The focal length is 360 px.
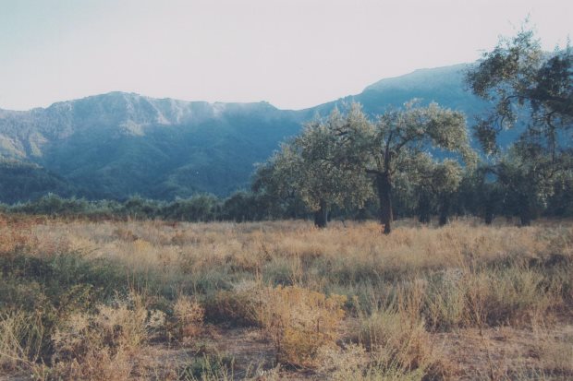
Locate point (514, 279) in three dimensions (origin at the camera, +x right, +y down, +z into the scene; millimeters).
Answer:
(4268, 1662, 6723)

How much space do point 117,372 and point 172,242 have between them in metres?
12.5

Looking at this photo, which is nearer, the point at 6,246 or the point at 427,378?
the point at 427,378

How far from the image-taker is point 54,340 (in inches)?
187

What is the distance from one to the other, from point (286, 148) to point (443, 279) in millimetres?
30608

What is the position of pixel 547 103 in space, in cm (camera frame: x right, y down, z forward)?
(956, -318, 1314)

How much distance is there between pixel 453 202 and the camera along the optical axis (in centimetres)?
4925

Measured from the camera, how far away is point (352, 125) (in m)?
21.2

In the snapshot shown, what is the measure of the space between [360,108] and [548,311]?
18.7 m

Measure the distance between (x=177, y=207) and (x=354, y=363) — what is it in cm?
5879

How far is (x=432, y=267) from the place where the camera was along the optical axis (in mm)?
8961

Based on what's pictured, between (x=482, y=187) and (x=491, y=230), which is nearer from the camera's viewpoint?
(x=491, y=230)

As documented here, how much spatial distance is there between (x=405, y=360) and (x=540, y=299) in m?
3.66

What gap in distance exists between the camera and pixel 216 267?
987cm

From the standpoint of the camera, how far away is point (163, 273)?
8734 mm

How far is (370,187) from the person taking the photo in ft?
73.4

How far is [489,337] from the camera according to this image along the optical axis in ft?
16.4

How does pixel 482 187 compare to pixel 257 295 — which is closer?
pixel 257 295

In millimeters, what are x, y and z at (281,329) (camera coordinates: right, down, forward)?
(-72, 1990, 5117)

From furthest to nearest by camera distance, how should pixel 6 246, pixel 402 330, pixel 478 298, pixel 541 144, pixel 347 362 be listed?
pixel 541 144 > pixel 6 246 > pixel 478 298 > pixel 402 330 > pixel 347 362

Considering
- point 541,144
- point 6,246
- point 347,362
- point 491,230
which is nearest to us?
point 347,362

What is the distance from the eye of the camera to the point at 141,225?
22.2m

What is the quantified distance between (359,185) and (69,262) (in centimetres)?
1674
